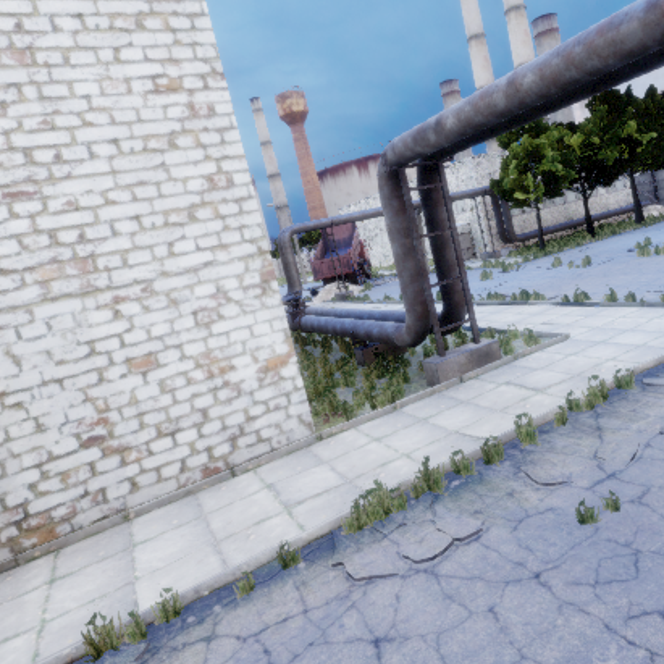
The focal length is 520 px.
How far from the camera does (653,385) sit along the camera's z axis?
8024mm

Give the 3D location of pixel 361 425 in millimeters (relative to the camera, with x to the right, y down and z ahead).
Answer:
(614, 1793, 10203)

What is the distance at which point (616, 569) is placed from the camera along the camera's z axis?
467cm

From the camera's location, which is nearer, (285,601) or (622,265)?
(285,601)

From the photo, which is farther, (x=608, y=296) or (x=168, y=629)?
(x=608, y=296)

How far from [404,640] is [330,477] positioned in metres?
3.68

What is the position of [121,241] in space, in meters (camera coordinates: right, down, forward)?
(-3.43, -1.54, 8.98)

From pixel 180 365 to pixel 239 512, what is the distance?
284 cm

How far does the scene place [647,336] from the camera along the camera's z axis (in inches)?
425

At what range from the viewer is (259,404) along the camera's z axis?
32.8ft

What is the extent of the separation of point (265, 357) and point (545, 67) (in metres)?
6.72

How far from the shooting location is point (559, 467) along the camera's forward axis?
21.5 ft

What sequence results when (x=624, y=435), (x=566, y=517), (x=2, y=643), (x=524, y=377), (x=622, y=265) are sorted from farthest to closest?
(x=622, y=265) → (x=524, y=377) → (x=624, y=435) → (x=2, y=643) → (x=566, y=517)

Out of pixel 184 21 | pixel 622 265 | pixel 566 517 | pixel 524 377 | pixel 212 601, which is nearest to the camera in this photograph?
pixel 566 517

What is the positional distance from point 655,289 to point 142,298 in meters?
14.2

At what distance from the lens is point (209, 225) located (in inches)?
372

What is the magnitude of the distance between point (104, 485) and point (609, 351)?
995 centimetres

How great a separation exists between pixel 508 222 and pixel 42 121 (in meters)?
33.8

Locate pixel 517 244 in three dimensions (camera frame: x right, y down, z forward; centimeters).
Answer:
(1509, -711, 3996)

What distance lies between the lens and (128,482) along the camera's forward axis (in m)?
9.28

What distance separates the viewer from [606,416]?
7677 millimetres

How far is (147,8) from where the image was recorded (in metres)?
8.86

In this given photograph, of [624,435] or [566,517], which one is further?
[624,435]
